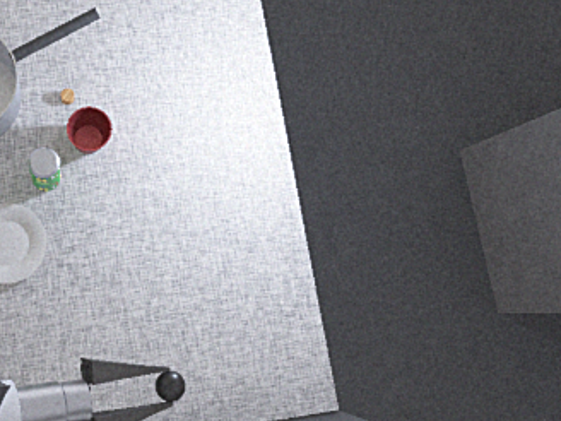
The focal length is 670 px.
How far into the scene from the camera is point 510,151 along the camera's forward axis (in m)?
1.977

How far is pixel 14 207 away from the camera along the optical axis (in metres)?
1.154

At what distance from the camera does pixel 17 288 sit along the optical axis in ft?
3.768

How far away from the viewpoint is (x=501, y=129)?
2239 mm

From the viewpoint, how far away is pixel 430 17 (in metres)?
2.231

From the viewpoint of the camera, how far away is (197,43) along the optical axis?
4.339 feet

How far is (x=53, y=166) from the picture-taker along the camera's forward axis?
1.071m

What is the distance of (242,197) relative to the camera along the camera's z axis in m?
1.302
